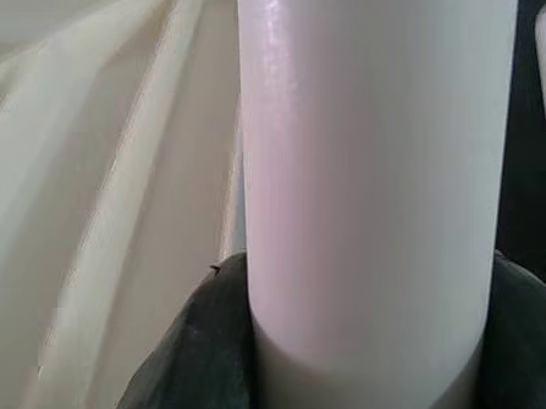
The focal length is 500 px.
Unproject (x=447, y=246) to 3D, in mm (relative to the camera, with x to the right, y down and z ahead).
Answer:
(21, 5, 59)

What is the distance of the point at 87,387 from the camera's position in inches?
5.64

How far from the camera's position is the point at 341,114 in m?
0.057

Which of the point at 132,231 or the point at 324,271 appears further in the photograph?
the point at 132,231

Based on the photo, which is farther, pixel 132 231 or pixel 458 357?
pixel 132 231

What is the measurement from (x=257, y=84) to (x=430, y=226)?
2.8cm

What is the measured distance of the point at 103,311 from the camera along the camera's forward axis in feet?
0.547

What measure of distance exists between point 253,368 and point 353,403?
0.049 ft

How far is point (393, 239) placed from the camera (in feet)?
0.188

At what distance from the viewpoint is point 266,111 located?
63 millimetres

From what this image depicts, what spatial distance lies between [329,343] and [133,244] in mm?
145

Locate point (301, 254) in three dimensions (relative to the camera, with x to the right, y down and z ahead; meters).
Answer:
(0.004, 0.006, 0.061)

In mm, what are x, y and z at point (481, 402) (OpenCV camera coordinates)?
(29, 27, 65)

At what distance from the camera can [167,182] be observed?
0.227 metres

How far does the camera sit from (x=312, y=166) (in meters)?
0.059

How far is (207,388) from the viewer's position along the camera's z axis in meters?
0.058

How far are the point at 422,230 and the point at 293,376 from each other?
2.6 cm

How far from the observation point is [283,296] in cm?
6.3

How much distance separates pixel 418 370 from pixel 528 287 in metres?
0.021

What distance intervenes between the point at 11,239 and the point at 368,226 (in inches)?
7.68
